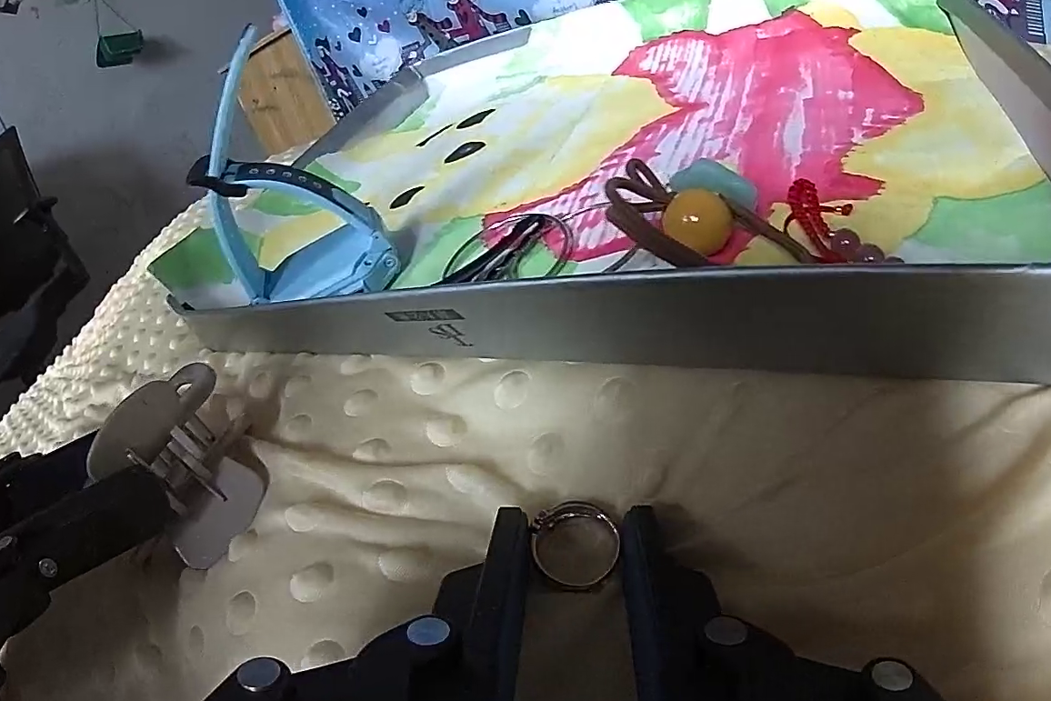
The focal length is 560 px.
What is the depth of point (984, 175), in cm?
12.5
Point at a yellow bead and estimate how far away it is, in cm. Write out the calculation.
Location: (696, 218)
Edges: (669, 203), (729, 235)
Size in the image = √((729 − 669)² + (235 − 203)²) = 68 px
Actual size ≈ 1.8 cm
Distance = focal length × actual size ÷ size in the image = 560 × 1.8 ÷ 68 = 14.8 cm
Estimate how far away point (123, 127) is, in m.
1.42
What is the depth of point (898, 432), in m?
0.09
